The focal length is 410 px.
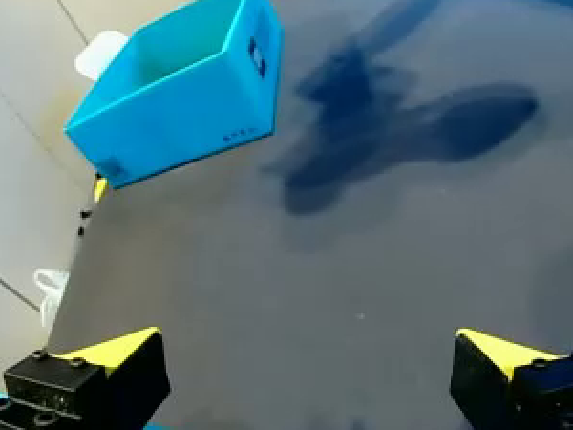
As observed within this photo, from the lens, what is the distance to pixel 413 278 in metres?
0.335

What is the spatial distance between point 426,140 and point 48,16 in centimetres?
248.0

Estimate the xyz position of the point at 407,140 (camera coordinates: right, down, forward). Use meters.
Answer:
(0.138, -0.084, 0.440)

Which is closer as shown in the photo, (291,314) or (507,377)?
(507,377)

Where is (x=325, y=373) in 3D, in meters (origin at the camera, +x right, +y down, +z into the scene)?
(0.031, 0.131, 0.314)

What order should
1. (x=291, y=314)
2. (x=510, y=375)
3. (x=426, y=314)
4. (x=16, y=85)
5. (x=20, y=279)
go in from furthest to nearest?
1. (x=16, y=85)
2. (x=20, y=279)
3. (x=291, y=314)
4. (x=426, y=314)
5. (x=510, y=375)

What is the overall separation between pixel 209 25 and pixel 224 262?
576 mm

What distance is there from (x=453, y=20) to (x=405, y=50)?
4.56 inches

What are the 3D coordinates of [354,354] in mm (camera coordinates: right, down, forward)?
(54, 115, 314)

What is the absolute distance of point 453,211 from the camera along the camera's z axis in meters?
0.358

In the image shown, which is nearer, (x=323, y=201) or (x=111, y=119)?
(x=323, y=201)

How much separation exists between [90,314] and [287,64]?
51.5cm

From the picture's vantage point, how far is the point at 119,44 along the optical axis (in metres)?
1.782

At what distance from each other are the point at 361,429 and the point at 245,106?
0.409m

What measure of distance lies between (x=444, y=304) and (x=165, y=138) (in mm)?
436

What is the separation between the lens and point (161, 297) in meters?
0.444

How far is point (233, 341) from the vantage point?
36.9cm

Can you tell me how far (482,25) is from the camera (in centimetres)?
52.7

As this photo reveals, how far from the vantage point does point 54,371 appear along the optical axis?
71mm

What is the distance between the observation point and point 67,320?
0.488 m

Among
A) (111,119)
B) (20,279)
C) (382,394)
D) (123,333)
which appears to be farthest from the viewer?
(20,279)

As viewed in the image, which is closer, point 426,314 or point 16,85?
point 426,314

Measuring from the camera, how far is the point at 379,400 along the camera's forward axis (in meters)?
0.281
